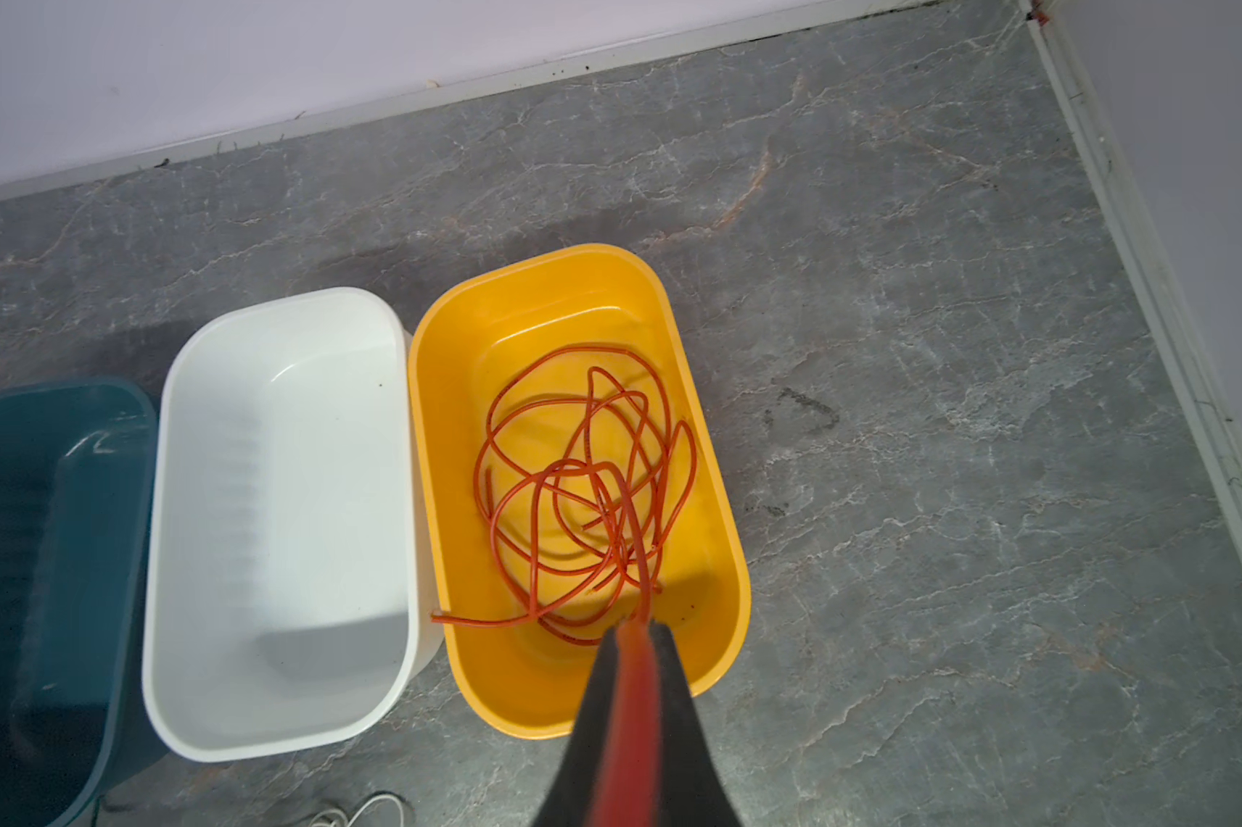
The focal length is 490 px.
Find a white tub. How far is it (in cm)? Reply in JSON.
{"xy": [293, 635], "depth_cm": 33.0}
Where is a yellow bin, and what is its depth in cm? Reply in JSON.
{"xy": [583, 293], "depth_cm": 34.1}
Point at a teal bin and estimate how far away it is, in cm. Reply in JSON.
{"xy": [70, 731], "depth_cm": 33.1}
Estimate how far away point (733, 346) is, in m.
0.35
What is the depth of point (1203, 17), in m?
0.32
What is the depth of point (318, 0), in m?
0.37
